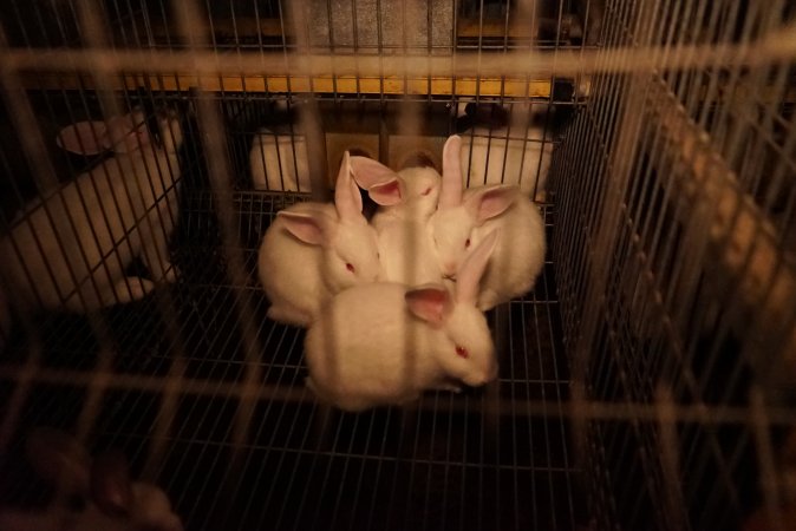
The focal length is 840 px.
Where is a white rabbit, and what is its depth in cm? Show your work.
Position in the image: (402, 340)
Edge pixels: (310, 371), (482, 314)
Span in pixels = sqrt((482 - 310)**2 + (371 - 314)**2) = 181 px
True span ~ 24.0 cm
Depth = focal length * true span / span in pixels = 840 * 24.0 / 181 = 111.4 cm
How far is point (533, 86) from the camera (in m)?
1.356
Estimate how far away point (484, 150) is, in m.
1.557
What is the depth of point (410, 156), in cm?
154.2
